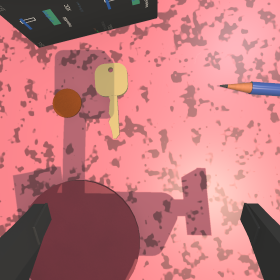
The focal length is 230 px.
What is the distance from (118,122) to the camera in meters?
0.178

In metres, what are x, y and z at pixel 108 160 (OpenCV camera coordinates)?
(-0.025, 0.016, 0.180)

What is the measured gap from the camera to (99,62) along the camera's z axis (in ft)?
0.598

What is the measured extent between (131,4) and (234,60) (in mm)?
85

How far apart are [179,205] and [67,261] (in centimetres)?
9.4

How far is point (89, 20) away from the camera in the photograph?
6.46 inches

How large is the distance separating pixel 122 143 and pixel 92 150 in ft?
0.080

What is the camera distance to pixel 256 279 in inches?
6.68

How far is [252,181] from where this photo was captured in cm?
17.2

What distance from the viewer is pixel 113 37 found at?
0.182m

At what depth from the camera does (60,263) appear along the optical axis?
0.576ft

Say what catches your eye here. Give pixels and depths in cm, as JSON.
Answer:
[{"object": "coaster", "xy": [87, 234], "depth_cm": 17.5}, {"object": "key", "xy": [112, 89], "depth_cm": 17.7}, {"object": "coin", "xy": [67, 103], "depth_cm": 18.1}]

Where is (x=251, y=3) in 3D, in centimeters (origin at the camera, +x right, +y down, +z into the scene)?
(8.4, -10.4, 17.6)

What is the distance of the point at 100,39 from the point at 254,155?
0.148 metres

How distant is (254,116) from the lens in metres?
0.173
